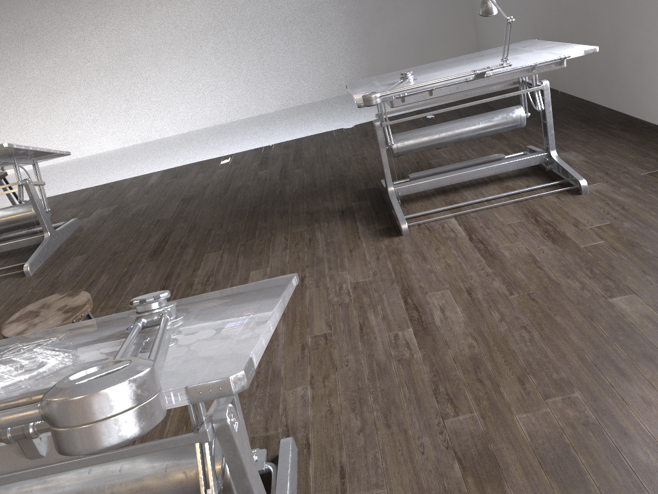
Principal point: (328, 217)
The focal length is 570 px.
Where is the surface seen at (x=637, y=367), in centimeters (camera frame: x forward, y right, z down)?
(187, 101, 49)

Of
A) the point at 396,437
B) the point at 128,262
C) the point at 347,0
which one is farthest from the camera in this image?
the point at 347,0

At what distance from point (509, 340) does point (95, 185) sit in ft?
17.3

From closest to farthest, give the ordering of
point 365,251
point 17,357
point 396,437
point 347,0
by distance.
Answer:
point 17,357, point 396,437, point 365,251, point 347,0

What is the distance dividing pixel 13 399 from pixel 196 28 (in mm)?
7560

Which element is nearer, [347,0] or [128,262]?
[128,262]

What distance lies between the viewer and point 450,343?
2212 millimetres

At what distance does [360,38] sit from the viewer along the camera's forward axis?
772 cm

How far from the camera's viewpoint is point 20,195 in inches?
166

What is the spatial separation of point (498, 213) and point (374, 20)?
515cm

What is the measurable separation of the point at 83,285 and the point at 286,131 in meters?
3.45

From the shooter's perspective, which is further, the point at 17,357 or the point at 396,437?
the point at 396,437

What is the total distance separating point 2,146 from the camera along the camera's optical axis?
3786 millimetres

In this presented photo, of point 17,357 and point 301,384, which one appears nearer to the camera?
point 17,357

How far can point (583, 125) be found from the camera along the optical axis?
433cm

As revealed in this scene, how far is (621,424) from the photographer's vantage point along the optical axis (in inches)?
65.8

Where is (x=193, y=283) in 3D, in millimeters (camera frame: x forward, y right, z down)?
(3260, -778, 382)

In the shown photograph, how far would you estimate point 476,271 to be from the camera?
2671 millimetres

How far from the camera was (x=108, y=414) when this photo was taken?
1.87 feet

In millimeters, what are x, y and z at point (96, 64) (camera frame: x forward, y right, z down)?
(7671, -3131, -2064)

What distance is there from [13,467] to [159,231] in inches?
143

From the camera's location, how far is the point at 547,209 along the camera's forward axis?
3.12 m

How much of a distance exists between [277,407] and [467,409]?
686mm
